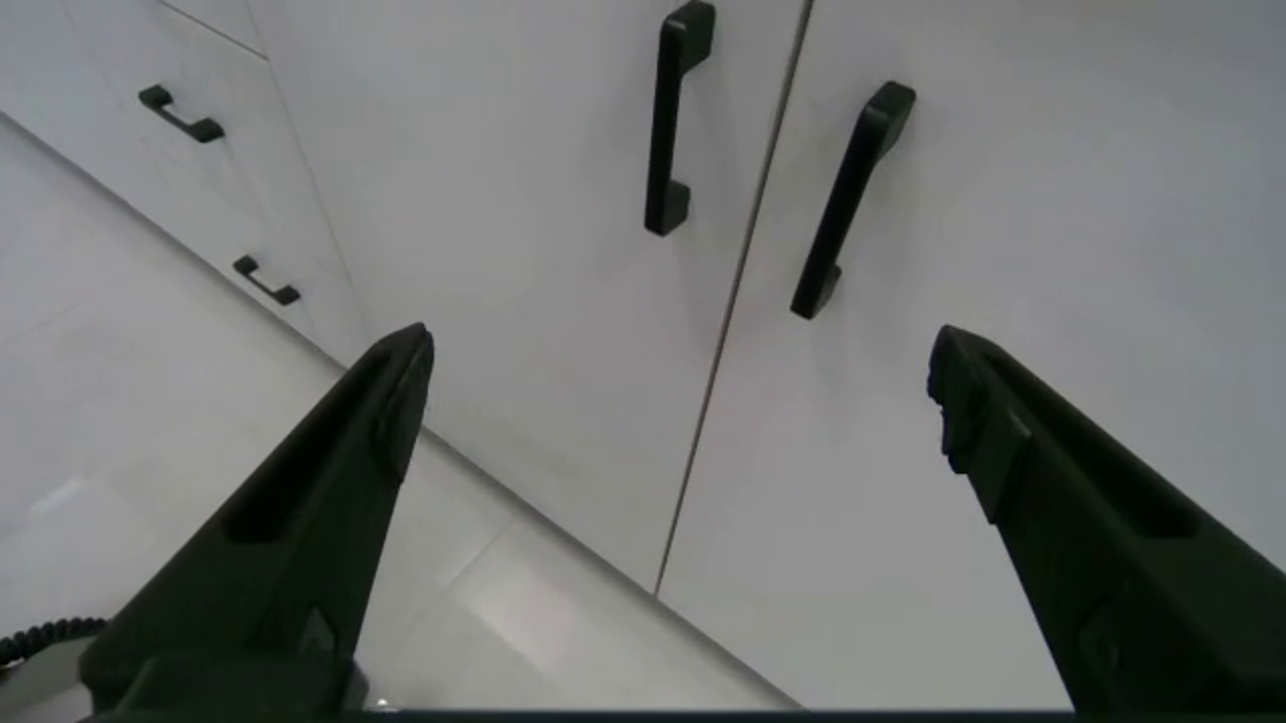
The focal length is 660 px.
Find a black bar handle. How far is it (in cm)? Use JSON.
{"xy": [887, 111], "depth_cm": 20.9}
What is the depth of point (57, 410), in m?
0.901
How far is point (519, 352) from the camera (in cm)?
51.3
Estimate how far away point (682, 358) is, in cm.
38.9
